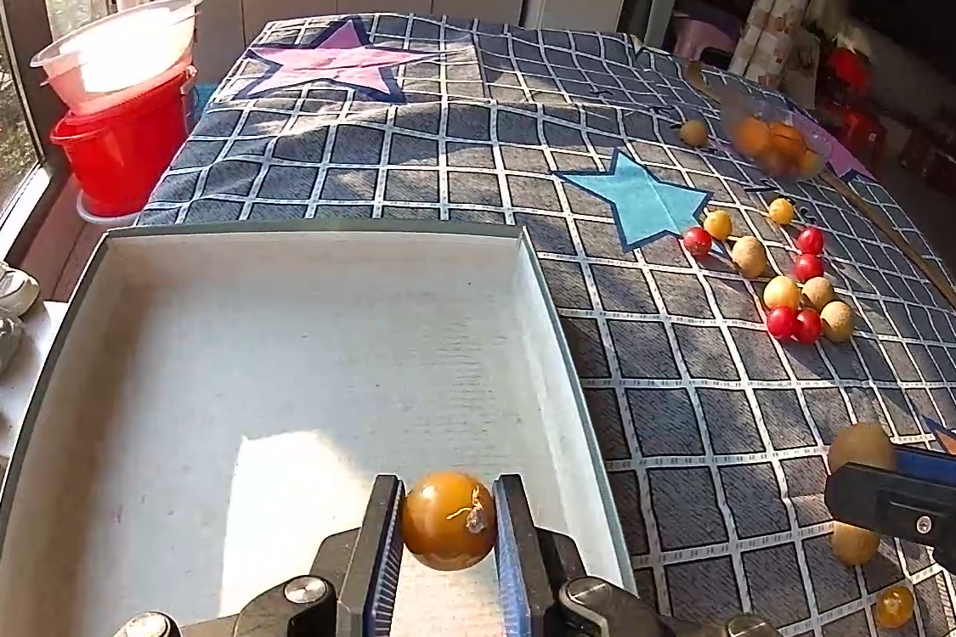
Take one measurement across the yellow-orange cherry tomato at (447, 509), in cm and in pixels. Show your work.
Physical span ≈ 2.2 cm
Edges: (446, 471), (451, 571)
Span in the image = sqrt((451 - 446)^2 + (571 - 471)^2) = 100 px
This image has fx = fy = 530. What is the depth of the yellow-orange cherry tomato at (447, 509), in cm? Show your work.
Distance from the camera = focal length * physical span / span in the image = 530 * 2.2 / 100 = 11.7 cm
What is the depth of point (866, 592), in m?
0.173
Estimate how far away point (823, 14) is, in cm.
177.6
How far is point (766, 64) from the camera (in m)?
1.297
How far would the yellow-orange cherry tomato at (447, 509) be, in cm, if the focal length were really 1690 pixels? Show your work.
Distance from the camera = focal length * physical span / span in the image = 1690 * 2.2 / 100 = 37.2 cm
